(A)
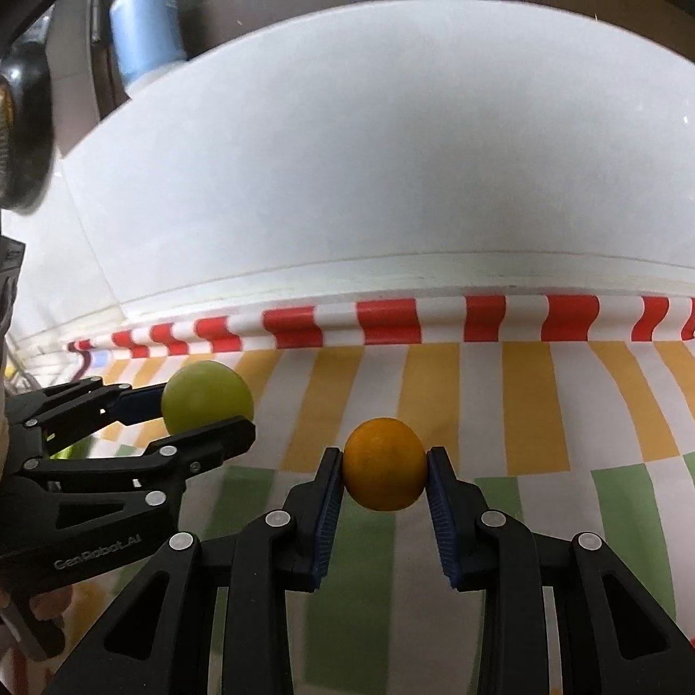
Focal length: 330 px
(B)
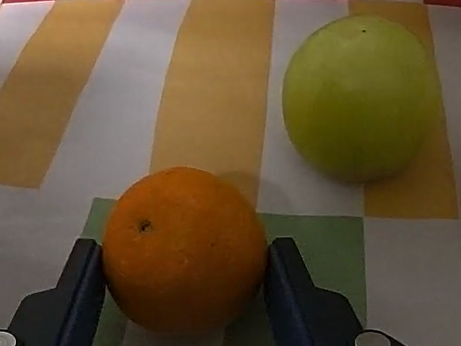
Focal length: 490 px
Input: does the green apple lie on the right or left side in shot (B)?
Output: right
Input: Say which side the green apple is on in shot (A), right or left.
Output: left
